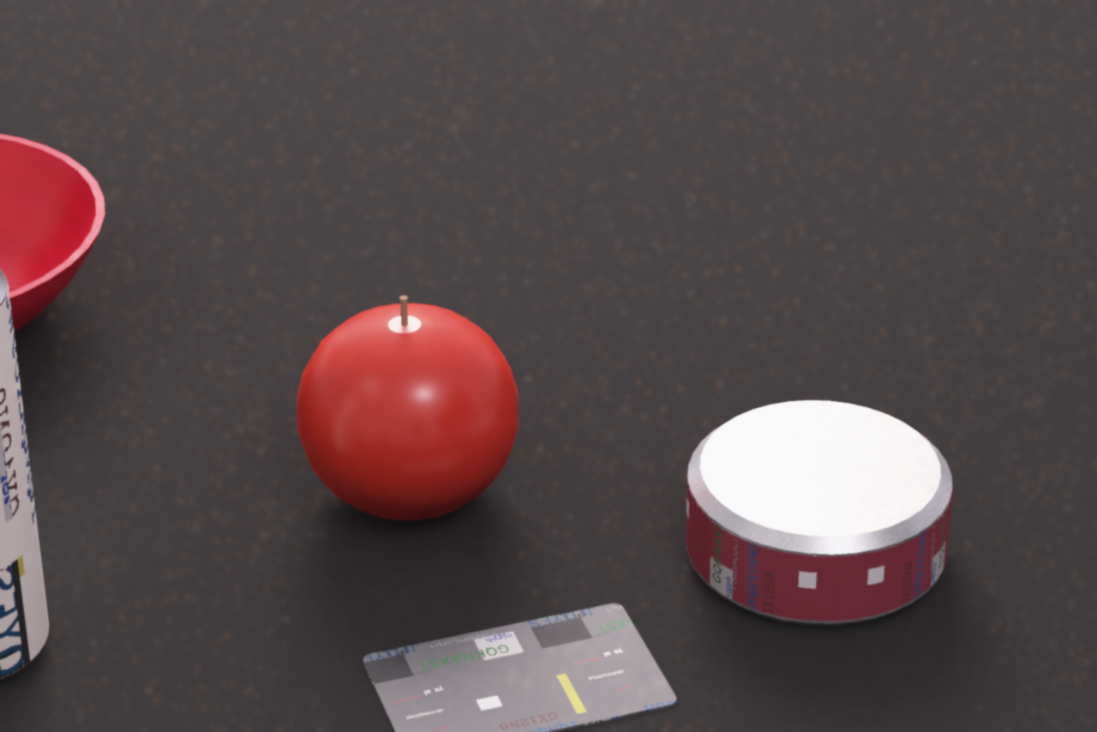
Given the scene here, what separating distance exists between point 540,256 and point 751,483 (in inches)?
8.58

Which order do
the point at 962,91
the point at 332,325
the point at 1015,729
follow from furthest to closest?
the point at 962,91 > the point at 332,325 > the point at 1015,729

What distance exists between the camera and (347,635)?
94.0cm

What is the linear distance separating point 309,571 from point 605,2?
440 millimetres

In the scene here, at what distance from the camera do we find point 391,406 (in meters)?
0.951

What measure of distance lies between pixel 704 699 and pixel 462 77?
0.430 meters

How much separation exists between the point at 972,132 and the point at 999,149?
0.018 m

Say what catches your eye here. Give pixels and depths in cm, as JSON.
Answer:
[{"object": "can", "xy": [818, 513], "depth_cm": 93.5}]

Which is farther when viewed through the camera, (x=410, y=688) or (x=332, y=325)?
(x=332, y=325)

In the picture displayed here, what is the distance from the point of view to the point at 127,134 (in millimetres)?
1227

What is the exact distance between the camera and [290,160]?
1207 millimetres

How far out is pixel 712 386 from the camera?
1062mm

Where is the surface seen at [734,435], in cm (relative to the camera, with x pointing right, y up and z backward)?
(6.1, -2.3, -97.2)

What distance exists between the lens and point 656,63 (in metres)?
1.279

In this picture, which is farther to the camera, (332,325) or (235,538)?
(332,325)

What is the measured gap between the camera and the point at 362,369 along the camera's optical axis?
3.139 feet

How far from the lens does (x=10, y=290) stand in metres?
1.113

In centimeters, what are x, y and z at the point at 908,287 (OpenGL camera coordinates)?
(13.6, 3.0, -111.9)
